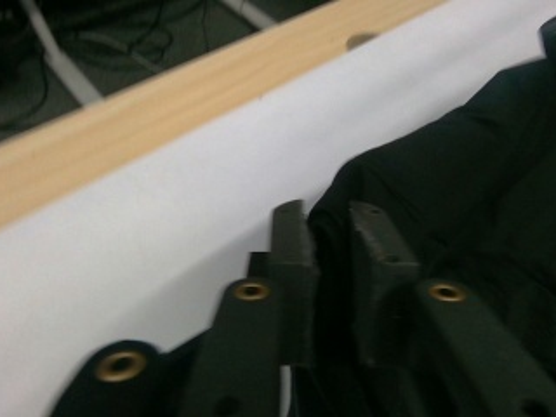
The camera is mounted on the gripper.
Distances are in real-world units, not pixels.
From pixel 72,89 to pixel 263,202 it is 1.302 metres.
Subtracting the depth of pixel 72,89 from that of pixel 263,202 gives -1.040 metres.
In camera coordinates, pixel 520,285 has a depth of 0.190 metres.
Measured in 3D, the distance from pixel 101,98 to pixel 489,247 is 1.316 metres.
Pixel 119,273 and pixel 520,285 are 0.215 metres apart.
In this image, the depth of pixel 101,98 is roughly 1.254 metres.
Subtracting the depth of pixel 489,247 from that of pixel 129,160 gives 0.081 metres.
